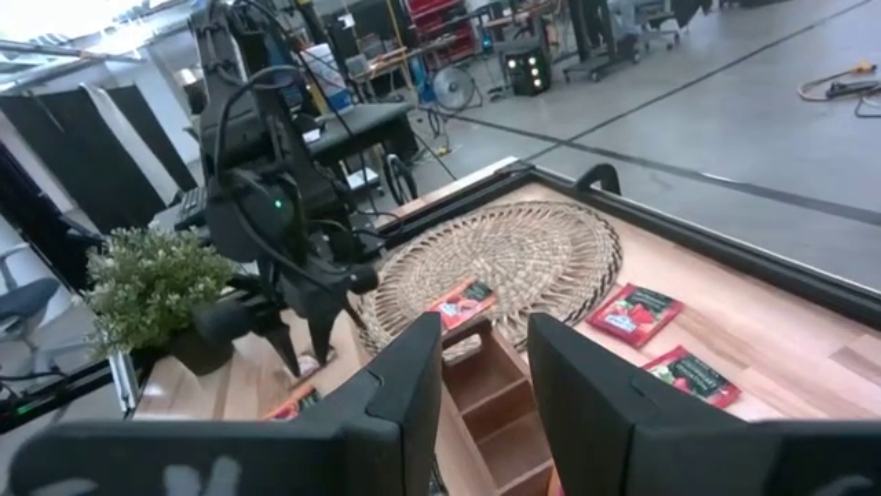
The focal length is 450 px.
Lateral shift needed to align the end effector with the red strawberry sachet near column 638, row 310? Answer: 0.19 m to the right
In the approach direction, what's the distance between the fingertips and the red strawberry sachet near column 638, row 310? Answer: 0.31 m
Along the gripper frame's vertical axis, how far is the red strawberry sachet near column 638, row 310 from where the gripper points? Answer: 0.16 m down
